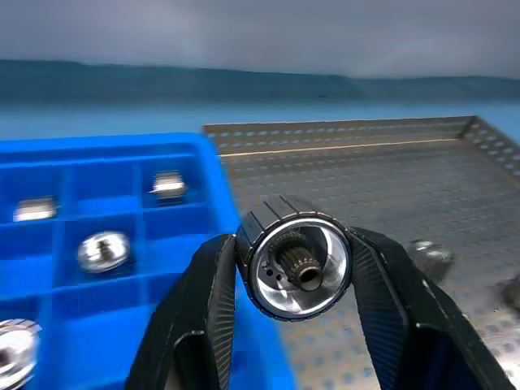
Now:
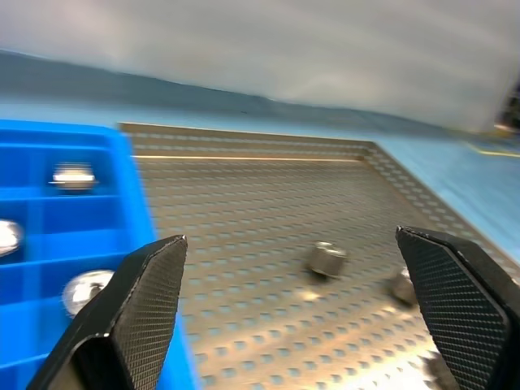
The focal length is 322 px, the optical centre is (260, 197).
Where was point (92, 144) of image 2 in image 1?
[180, 151]
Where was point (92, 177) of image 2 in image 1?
[182, 184]
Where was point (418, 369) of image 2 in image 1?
out of view
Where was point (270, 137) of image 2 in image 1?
[355, 123]
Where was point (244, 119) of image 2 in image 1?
[323, 103]
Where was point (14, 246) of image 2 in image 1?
[123, 257]
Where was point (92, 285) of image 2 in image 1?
hidden
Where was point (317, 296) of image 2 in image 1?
hidden
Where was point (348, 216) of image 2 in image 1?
[448, 207]
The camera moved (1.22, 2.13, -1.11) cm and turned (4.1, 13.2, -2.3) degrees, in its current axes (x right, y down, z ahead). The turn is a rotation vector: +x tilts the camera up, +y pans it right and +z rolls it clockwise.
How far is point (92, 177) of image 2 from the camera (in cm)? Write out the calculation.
Same point in image 1: (182, 184)
Lens distortion: small
Without the rotation = (182, 184) rotated by (-4.1, -13.2, 2.3) degrees = (97, 202)
Disparity in y = 202 - 177 = 25 px
Pixels from centre = 202 - 197 = 5 px
Depth = (focal length * move down - pixels from centre * move ahead) / disparity = (322 * 2.13 - 5 * (-1.11)) / 25 = (685.86 - (-5.55)) / 25 = 691.41 / 25 = 27.7 cm
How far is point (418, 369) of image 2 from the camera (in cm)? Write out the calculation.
Same point in image 1: out of view, so can't triangulate
Depth ≈ 26.0 cm
